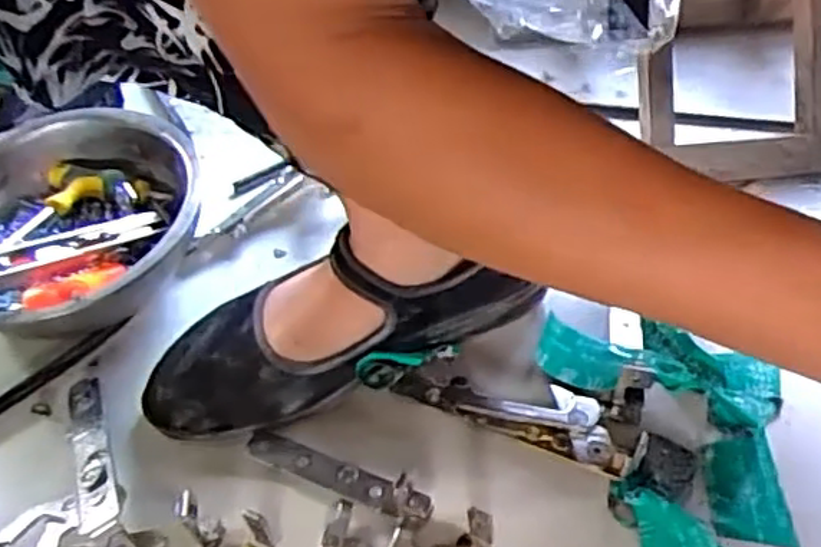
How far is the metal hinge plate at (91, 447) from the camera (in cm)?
44.6
